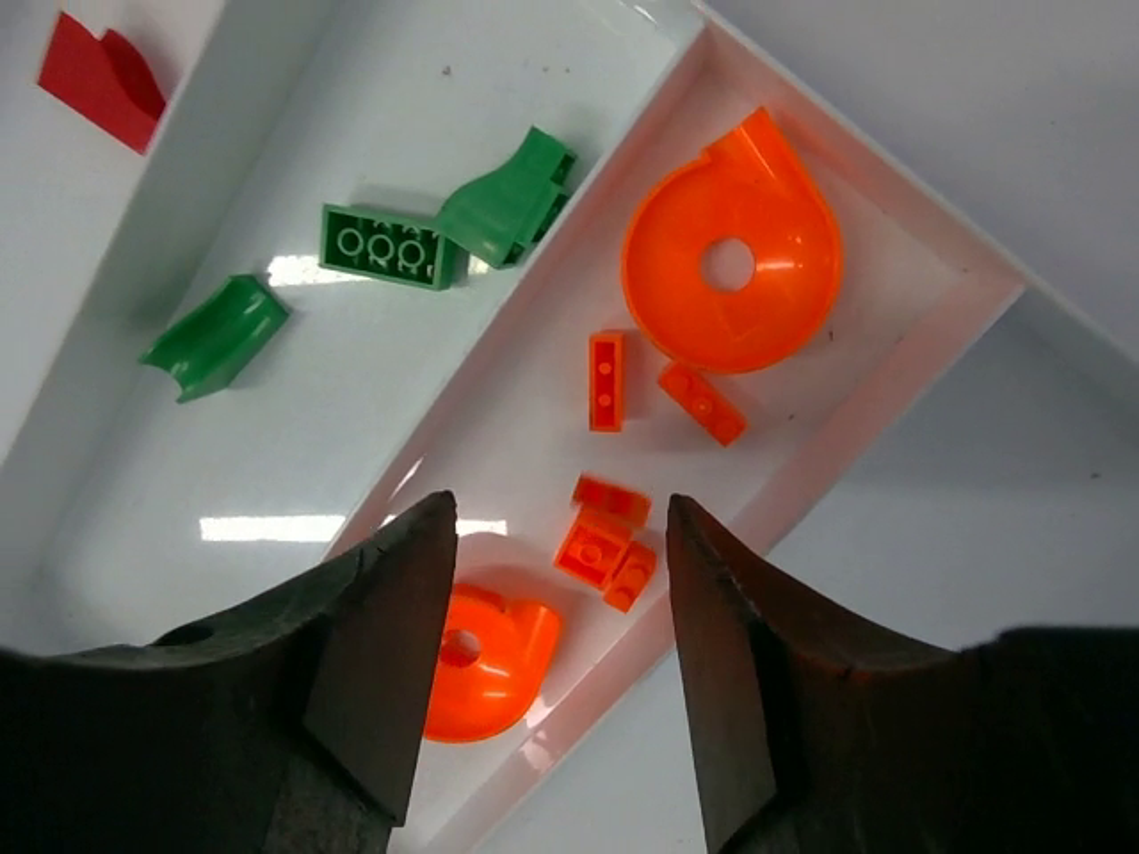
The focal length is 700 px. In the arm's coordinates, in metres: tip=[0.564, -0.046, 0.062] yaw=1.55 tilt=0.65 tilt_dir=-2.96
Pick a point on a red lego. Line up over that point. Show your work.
Red lego: at (104, 80)
Going straight down, the gripper lands at: (587, 457)
Gap right in the picture ≈ -0.119 m
Gap up in the picture ≈ 0.095 m
Picture right, in the arm's axes = (cos(yaw), sin(yaw)) = (cos(1.55), sin(1.55)) = (0.021, 1.000)
Picture up, in the arm's axes = (-sin(yaw), cos(yaw)) = (-1.000, 0.021)
Move = gap right × picture right + gap up × picture up = -0.119 × (0.021, 1.000) + 0.095 × (-1.000, 0.021) = (-0.097, -0.117) m
New position = tip + move = (0.564, -0.046) + (-0.097, -0.117) = (0.467, -0.163) m
Length of the move = √((-0.097)² + (-0.117)²) = 0.152 m
Lined up before moving (within 0.02 m)? 0.152 ≥ 0.02, so no
